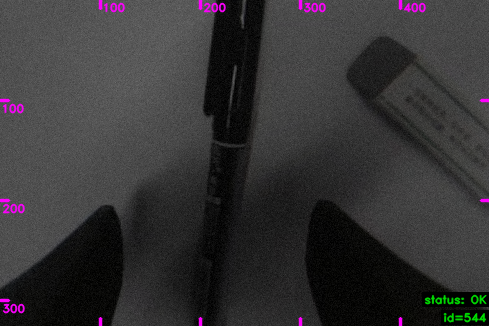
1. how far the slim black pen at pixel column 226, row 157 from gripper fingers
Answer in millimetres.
25 millimeters
